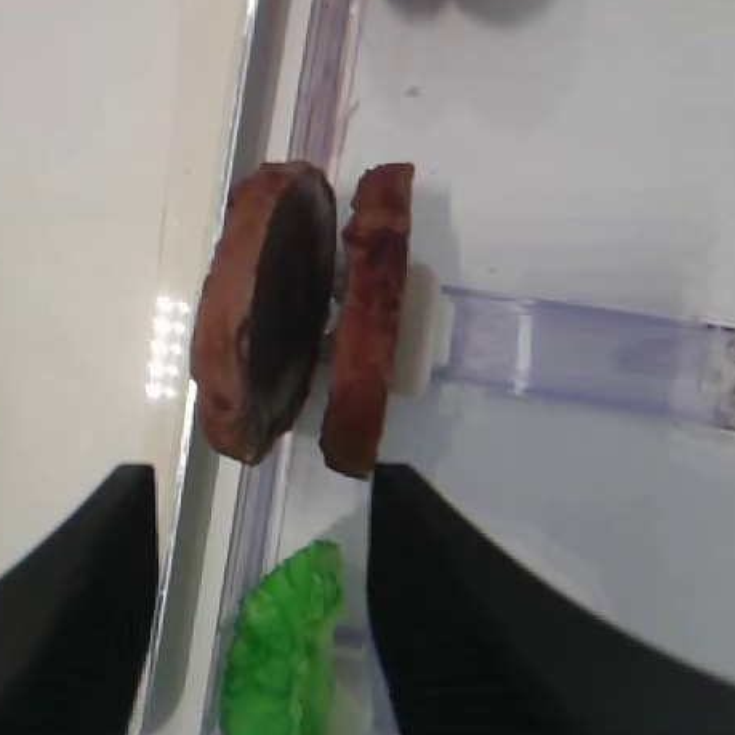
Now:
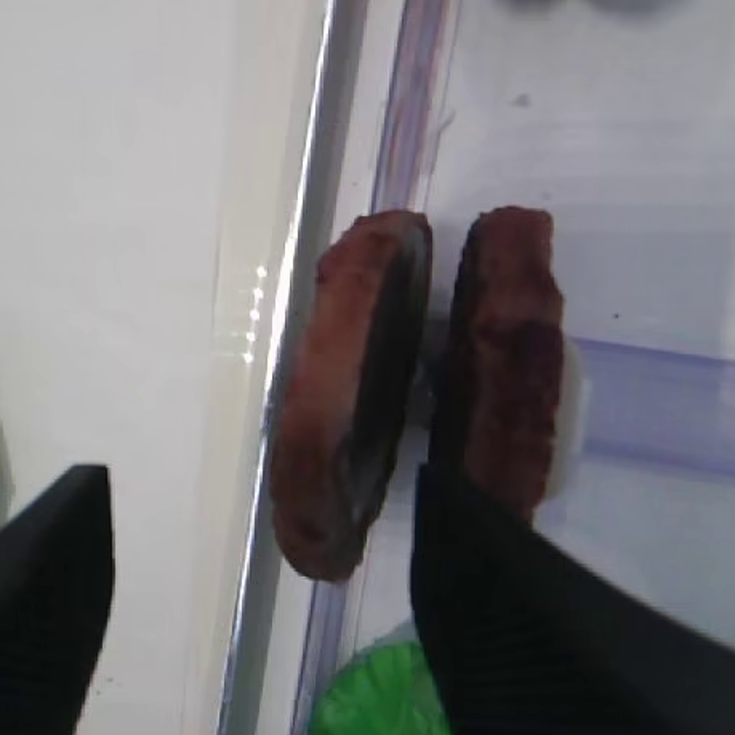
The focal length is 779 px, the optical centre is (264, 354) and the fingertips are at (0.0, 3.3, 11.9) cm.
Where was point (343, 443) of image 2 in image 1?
[243, 325]
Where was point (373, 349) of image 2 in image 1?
[270, 256]
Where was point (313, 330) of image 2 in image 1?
[223, 241]
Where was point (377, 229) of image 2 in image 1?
[276, 170]
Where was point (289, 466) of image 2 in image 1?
[203, 345]
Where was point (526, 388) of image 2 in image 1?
[377, 275]
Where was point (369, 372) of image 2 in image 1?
[266, 273]
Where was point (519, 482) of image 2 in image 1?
[374, 349]
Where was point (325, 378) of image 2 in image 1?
[231, 274]
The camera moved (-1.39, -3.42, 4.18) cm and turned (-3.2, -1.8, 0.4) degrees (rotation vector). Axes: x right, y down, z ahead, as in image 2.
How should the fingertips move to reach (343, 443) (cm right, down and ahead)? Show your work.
Same point in image 1: (243, 325)
Lens distortion: small
Corrected for the turn = (243, 325) rotated by (3.2, 1.8, -0.4) degrees = (267, 281)
Disparity in y = 281 - 443 = -162 px
Pixels from centre = 281 - 354 = -73 px
Depth = (focal length * move down - pixels from centre * move ahead) / disparity = (779 * (-3.42) - (-73) * 4.18) / (-162) = (-2664.18 - (-305.14)) / (-162) = -2359.04 / (-162) = 14.6 cm
Right of the camera = (x - centre x) * depth / focal length = (343 - 264) * 14.6 / 779 = 1.5 cm
Down from the camera = (y - centre y) * depth / focal length = (443 - 354) * 14.6 / 779 = 1.7 cm
Offset = (right, down, depth) - fingertips = (1.5, 1.7, 14.6) - (0.0, 3.3, 11.9) = (1.5, -1.6, 2.7) cm
Between the fingers? no
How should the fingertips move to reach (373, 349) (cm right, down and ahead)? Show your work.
Same point in image 1: (270, 256)
Lens distortion: small
Corrected for the turn = (270, 256) rotated by (3.2, 1.8, -0.4) degrees = (294, 211)
Disparity in y = 211 - 349 = -138 px
Pixels from centre = 211 - 354 = -143 px
Depth = (focal length * move down - pixels from centre * move ahead) / disparity = (779 * (-3.42) - (-143) * 4.18) / (-138) = (-2664.18 - (-597.74)) / (-138) = -2066.44 / (-138) = 15.0 cm
Right of the camera = (x - centre x) * depth / focal length = (373 - 264) * 15.0 / 779 = 2.1 cm
Down from the camera = (y - centre y) * depth / focal length = (349 - 354) * 15.0 / 779 = -0.1 cm
Offset = (right, down, depth) - fingertips = (2.1, -0.1, 15.0) - (0.0, 3.3, 11.9) = (2.1, -3.4, 3.1) cm
Between the fingers? no
